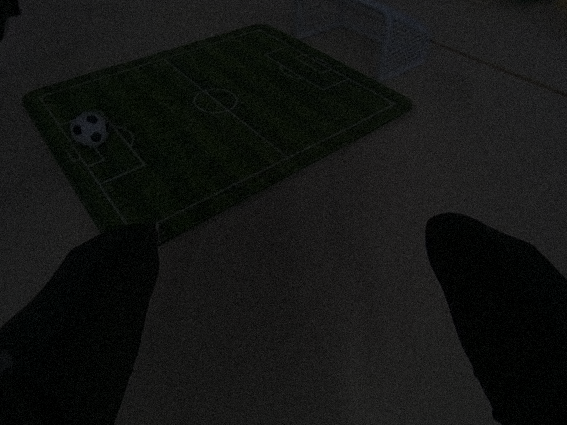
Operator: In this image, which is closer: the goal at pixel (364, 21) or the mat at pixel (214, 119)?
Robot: mat
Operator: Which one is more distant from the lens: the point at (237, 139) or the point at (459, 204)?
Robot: point at (237, 139)
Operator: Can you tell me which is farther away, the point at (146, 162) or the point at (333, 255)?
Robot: point at (146, 162)
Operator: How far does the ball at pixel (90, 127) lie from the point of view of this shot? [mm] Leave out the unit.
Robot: 248
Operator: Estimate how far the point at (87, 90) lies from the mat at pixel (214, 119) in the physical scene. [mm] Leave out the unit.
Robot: 111
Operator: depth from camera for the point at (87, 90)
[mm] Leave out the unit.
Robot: 303
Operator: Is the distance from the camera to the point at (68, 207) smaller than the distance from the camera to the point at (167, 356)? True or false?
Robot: False
